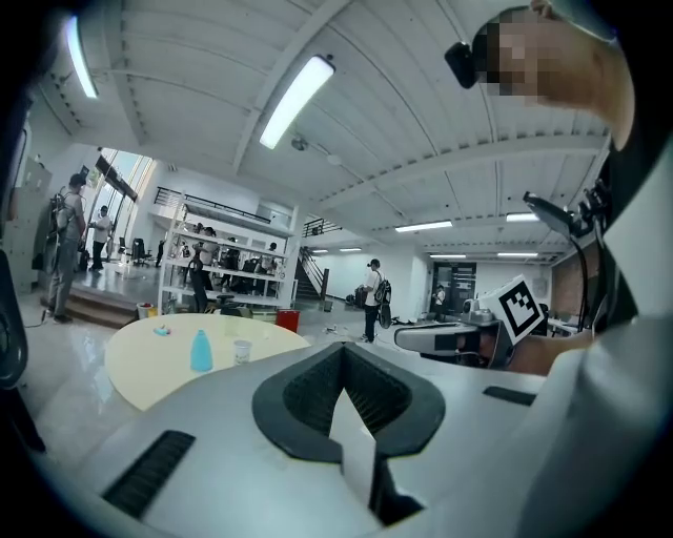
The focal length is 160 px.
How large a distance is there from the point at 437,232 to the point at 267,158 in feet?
14.498

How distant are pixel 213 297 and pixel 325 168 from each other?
8.564 ft

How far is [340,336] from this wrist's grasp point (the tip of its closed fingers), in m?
3.400

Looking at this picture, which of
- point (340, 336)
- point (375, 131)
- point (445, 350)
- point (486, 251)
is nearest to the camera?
point (445, 350)

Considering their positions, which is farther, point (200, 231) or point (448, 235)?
point (448, 235)

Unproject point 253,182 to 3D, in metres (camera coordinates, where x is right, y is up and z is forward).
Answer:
(-1.661, 1.636, 2.622)

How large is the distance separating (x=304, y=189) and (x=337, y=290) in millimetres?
3869

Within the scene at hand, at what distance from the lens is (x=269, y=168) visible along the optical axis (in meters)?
2.441

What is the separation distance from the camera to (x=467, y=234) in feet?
11.946

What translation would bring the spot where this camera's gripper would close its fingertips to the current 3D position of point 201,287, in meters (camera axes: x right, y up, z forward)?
(-1.681, -0.192, 1.436)

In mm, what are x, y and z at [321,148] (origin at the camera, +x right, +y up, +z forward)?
(-266, 1660, 1909)

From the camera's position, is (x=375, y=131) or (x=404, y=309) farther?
(x=404, y=309)

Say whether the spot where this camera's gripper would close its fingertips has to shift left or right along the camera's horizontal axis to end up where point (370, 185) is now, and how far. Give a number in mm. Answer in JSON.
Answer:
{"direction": "right", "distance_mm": 492}

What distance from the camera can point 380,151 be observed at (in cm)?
182.3

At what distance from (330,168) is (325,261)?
440.0 centimetres

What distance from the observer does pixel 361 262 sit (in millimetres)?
5644

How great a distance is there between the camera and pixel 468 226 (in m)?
2.932

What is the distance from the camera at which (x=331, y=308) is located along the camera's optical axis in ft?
15.203

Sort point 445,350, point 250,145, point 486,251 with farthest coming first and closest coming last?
1. point 486,251
2. point 250,145
3. point 445,350

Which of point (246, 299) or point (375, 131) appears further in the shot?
point (246, 299)

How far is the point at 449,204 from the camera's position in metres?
2.601

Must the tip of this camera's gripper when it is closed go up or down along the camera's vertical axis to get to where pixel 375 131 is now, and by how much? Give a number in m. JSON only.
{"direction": "up", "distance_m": 1.647}

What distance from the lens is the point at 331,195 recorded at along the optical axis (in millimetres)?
3214

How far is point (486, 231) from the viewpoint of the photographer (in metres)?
3.156

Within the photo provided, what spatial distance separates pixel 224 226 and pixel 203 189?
2.102 m

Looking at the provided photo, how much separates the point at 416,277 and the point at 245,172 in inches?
212.24

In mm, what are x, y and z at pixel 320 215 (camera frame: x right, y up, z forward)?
(-484, 1237, 3705)
